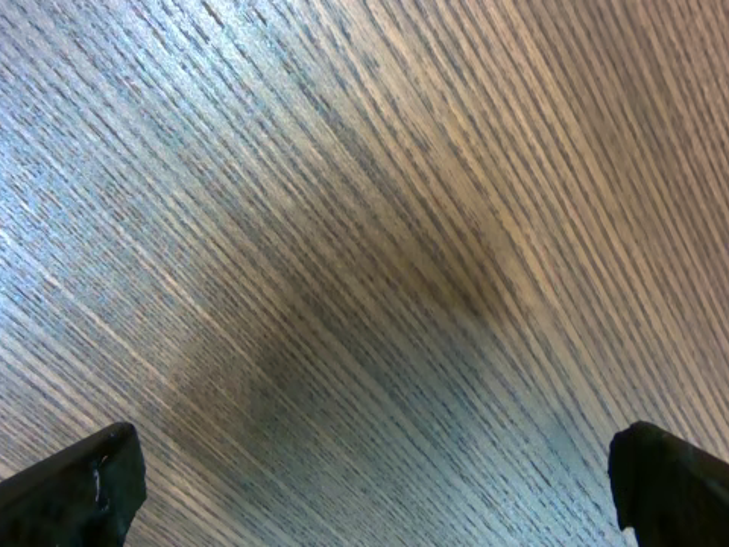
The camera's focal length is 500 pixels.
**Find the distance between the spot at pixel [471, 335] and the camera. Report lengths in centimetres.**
11.4

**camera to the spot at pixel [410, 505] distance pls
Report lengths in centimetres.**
12.3

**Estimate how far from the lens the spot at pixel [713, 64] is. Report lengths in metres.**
0.107

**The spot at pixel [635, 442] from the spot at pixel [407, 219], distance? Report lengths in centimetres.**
6.2

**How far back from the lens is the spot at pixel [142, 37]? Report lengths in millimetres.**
92

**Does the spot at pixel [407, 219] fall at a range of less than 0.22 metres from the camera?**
Yep.

